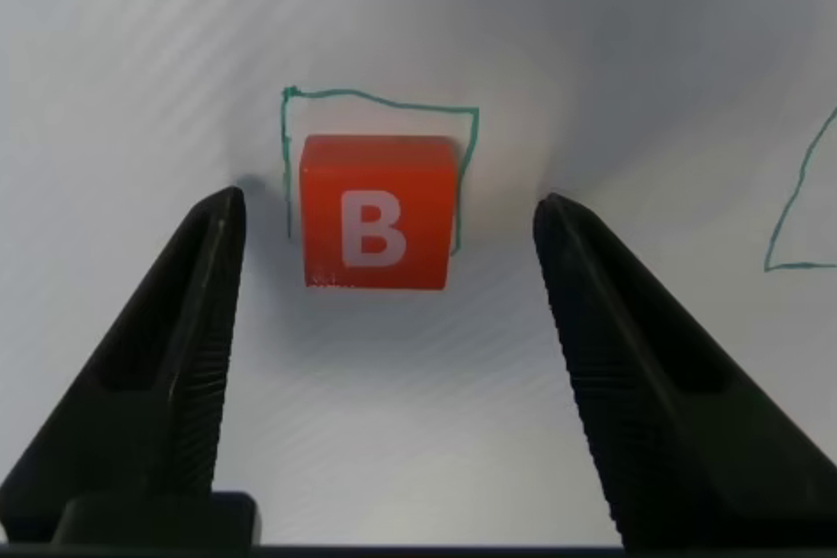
how wide would u say the block at (376, 180) is 3.0cm.
the depth at the block at (376, 180)? 11.0cm.
